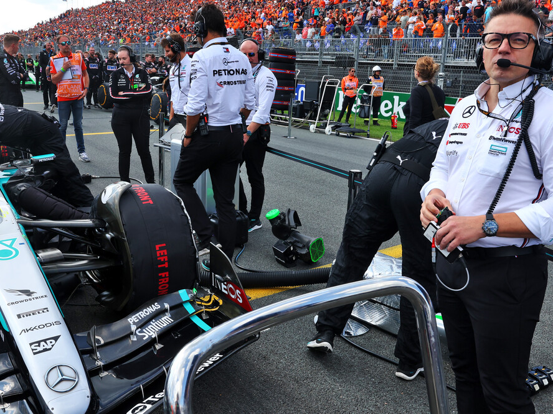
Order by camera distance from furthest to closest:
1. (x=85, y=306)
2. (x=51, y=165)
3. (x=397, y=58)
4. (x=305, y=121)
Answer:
(x=397, y=58)
(x=305, y=121)
(x=51, y=165)
(x=85, y=306)

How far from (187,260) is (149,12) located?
52560 mm

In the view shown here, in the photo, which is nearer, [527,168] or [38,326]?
[527,168]

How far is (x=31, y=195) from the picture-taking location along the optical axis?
3.45 metres

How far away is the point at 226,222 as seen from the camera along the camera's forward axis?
411cm

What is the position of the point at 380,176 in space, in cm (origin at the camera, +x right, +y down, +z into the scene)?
(54, -16, 272)

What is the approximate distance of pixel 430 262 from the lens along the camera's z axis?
270 centimetres

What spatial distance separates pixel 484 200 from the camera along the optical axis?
5.74ft

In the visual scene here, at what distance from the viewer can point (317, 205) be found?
6.32m

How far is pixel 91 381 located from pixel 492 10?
2051 mm

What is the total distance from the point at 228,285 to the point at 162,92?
8339 mm

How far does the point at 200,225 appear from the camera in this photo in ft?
13.7

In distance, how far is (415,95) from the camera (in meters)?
5.40

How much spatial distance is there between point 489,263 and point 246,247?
3.25m

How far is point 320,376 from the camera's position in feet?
9.37

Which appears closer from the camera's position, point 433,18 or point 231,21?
point 433,18

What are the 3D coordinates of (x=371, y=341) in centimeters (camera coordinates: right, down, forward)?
(58, 83, 324)

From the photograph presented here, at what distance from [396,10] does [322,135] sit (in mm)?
11841

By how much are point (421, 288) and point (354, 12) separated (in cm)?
2473

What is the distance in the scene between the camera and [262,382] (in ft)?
9.06

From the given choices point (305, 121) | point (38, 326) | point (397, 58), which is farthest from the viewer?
point (397, 58)

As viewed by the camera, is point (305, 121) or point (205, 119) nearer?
point (205, 119)

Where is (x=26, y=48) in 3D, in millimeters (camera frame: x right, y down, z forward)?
(-19530, -12439, 39276)
